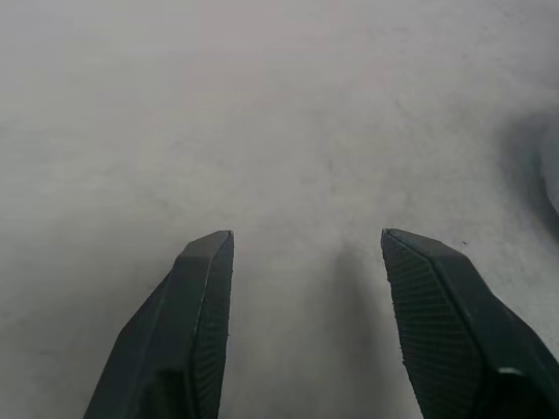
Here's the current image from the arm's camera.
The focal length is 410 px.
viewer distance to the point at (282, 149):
15 centimetres
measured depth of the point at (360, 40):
20 centimetres
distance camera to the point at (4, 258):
11 centimetres
